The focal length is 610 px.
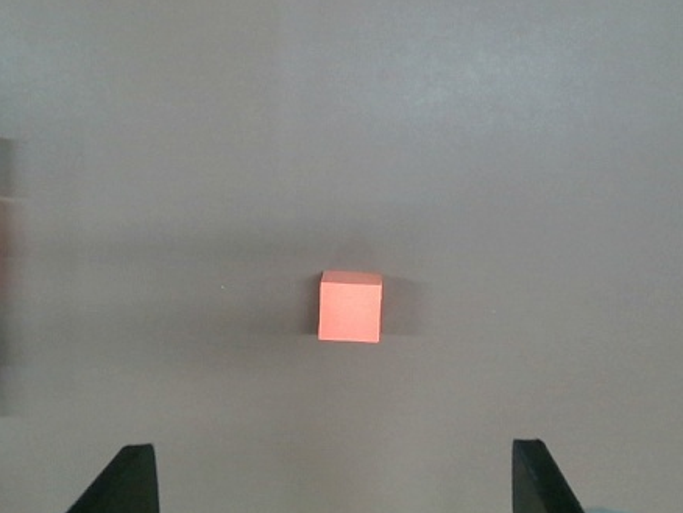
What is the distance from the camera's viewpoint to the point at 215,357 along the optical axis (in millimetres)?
686

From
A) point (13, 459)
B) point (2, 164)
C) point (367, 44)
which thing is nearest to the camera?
point (367, 44)

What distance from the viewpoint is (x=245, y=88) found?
629 mm

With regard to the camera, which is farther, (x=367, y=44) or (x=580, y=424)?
(x=580, y=424)

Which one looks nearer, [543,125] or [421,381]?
[543,125]

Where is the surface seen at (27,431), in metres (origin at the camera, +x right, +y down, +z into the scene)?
(-0.358, 0.199, 0.713)

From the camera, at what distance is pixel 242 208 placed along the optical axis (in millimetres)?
653

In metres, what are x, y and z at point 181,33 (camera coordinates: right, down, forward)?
(-0.164, -0.230, 0.621)

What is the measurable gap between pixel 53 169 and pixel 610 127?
0.594m

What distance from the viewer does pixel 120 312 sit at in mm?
681

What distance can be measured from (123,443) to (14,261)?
9.37 inches

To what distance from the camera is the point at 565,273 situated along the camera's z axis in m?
0.651

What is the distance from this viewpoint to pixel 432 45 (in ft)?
2.009

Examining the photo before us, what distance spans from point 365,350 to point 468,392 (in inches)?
4.98

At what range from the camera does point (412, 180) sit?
0.639 meters

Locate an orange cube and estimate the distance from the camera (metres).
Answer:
[350,304], 0.608 metres

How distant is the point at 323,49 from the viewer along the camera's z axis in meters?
0.618

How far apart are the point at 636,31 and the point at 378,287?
378 millimetres
